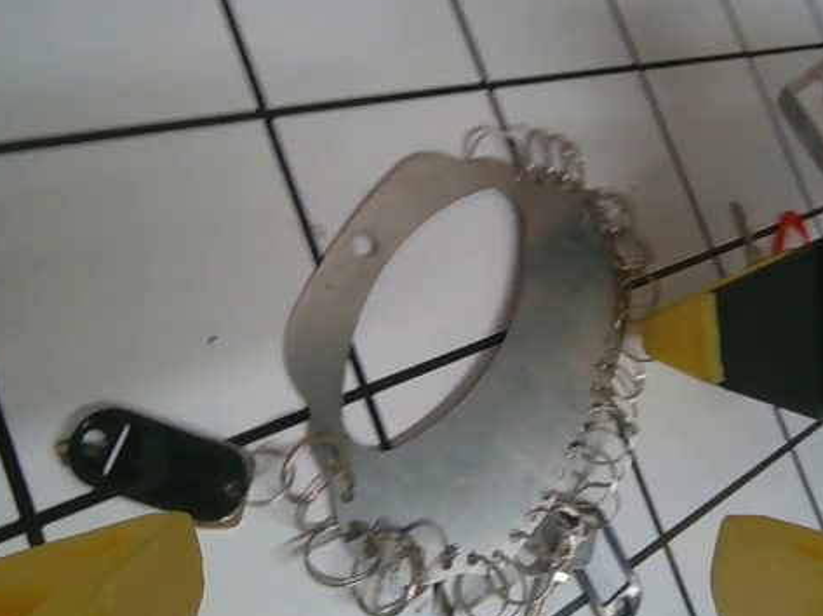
Query: Would a student be correct in claiming the camera is closer to the small red-tagged key @ x=785, y=232 than to the black oval tag @ x=153, y=463?
Result: no
Query: If the robot grabbed at the view's centre and missed the black oval tag @ x=153, y=463, on which side of the black oval tag @ x=153, y=463 did that attempt land, right or left?
Result: right
Query: To swap the places of the small red-tagged key @ x=785, y=232 and the black oval tag @ x=153, y=463, which way in the image must the black oval tag @ x=153, y=463 move, right or left?
Result: right
